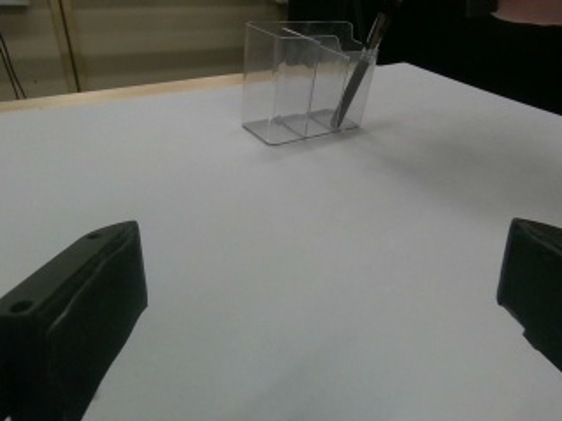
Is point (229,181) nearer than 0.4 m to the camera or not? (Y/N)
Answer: Y
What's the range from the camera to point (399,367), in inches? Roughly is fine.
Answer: 7 in
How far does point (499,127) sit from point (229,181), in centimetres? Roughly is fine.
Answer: 37 cm
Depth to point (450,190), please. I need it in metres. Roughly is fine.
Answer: 0.33 m
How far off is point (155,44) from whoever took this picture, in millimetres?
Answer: 1496 mm
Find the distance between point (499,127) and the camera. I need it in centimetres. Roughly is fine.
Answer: 48 cm
